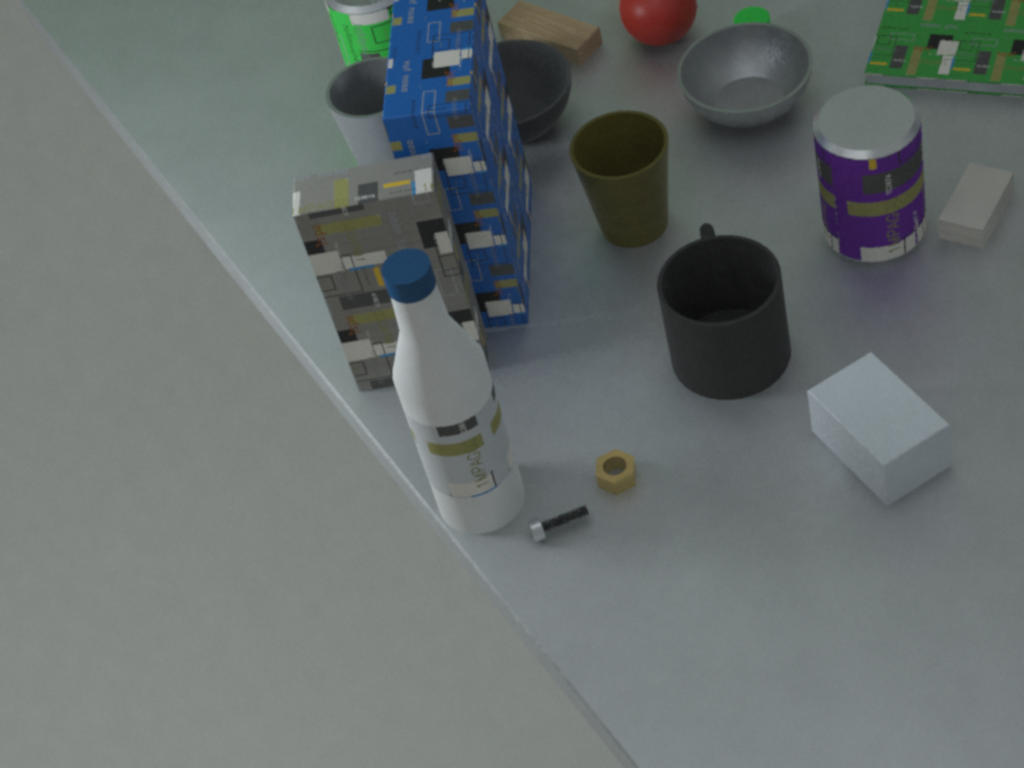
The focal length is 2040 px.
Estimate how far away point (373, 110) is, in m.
1.61
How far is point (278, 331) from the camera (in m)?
1.57
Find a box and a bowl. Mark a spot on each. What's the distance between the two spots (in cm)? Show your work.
Box: at (880, 428), depth ≈ 131.6 cm
Bowl: at (745, 73), depth ≈ 161.9 cm
Difference across the image ≈ 28.0 cm
Depth difference = 161.9 − 131.6 = 30.3 cm
Total distance = √(difference across the image² + depth difference²) = √(28.0² + 30.3²) = 41.3 cm
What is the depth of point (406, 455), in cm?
143.5
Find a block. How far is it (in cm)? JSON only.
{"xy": [551, 31], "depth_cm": 167.9}
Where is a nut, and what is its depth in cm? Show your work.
Position in the image: (611, 464)
Opposite edges: (614, 493), (617, 449)
Size in pixels = √((617 − 614)² + (493 − 449)²) = 44 px
Actual size ≈ 3.1 cm
Depth = focal length × actual size / size in pixels = 2040 × 3.1 / 44 = 143.7 cm
